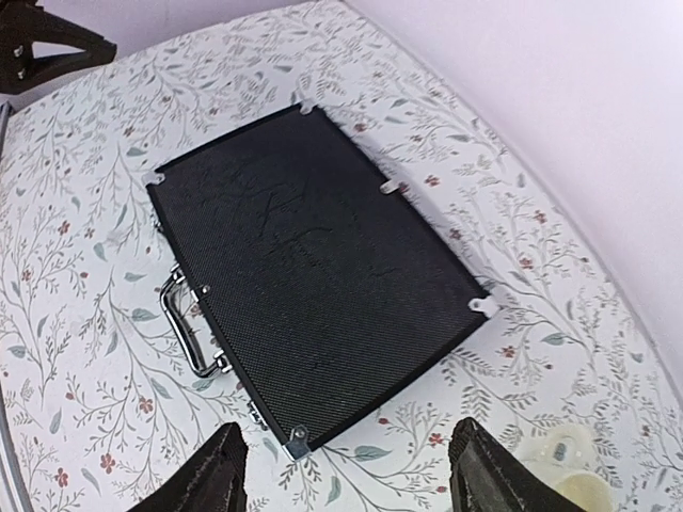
The surface at column 340, row 22 lies at roughly 58 cm from the camera.
From the look of it, the surface at column 651, row 336 is 34 cm from the camera.
The range from the camera to the surface at column 400, row 37 is 57 cm.
For the surface at column 541, row 22 versus the surface at column 91, row 373, the deeper object is the surface at column 541, row 22.
The distance from the camera to the surface at column 331, row 256 is 29 cm.
The surface at column 218, row 282 is at a depth of 28 cm.
